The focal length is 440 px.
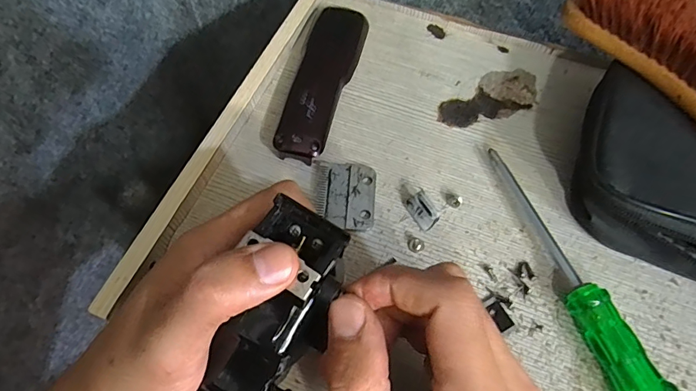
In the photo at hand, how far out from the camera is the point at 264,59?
1.072 feet

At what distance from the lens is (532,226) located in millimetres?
271

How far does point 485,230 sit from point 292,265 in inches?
5.92

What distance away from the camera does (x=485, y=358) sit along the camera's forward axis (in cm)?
15.1

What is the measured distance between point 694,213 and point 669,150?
0.127 feet

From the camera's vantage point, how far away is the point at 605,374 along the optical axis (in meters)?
0.232

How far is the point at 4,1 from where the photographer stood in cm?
36.8

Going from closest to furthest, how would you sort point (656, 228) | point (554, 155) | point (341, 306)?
point (341, 306)
point (656, 228)
point (554, 155)

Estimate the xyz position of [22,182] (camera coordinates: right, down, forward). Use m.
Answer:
(-0.318, -0.013, 0.431)

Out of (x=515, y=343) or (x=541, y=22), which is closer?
(x=515, y=343)

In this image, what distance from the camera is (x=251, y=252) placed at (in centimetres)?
16.7

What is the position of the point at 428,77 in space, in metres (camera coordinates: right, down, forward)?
(0.060, -0.088, 0.327)

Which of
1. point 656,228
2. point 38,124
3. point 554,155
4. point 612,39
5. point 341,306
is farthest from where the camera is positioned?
point 38,124

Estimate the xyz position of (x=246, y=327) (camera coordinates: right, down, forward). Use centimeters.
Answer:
(-4.5, 5.9, 19.6)

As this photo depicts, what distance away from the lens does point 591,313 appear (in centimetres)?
23.1

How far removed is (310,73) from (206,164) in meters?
0.096

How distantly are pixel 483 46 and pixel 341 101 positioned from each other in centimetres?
11.9

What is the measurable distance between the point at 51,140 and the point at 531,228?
1.499 ft

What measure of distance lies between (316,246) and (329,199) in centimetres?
9.0

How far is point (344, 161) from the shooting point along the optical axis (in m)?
0.296

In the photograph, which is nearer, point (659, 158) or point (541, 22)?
point (659, 158)

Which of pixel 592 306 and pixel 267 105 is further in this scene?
pixel 267 105

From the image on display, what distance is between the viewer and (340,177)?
0.288 metres
